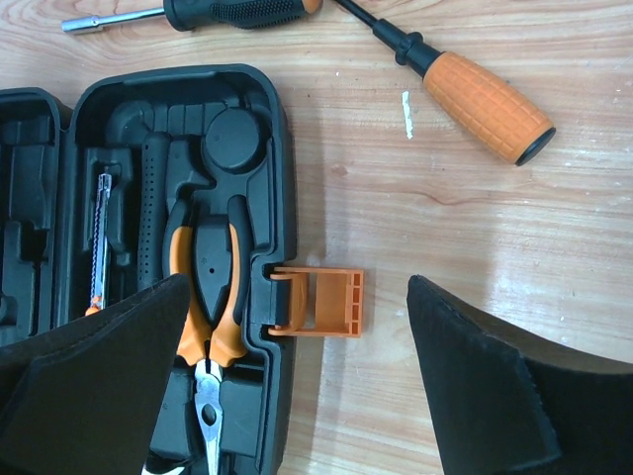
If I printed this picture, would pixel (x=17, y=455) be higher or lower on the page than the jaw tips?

lower

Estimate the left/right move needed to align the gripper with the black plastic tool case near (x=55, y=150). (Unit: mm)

left by 157 mm

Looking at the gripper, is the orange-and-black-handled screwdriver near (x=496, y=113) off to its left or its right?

right

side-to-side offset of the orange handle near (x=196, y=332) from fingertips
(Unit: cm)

left by 5.8 cm

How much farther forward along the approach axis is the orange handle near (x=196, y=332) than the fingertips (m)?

approx. 0.014 m

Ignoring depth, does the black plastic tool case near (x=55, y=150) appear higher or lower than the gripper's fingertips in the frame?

higher

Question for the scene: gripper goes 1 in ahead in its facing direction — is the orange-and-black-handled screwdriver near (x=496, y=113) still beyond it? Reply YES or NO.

YES

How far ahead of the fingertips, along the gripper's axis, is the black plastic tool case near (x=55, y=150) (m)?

approx. 0.115 m

